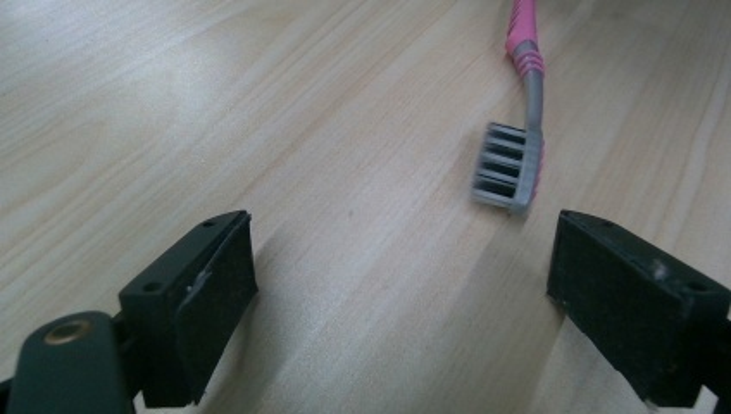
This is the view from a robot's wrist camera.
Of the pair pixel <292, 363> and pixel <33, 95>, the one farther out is pixel <33, 95>.
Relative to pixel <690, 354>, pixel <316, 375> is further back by 4.2 cm.
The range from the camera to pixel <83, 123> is 13.3 cm.
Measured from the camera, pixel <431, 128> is 13.4 cm away.
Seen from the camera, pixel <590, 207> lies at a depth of 12.0 cm.
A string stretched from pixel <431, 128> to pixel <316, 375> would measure 8.9 cm.
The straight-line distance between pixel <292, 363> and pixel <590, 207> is 10.3 cm.
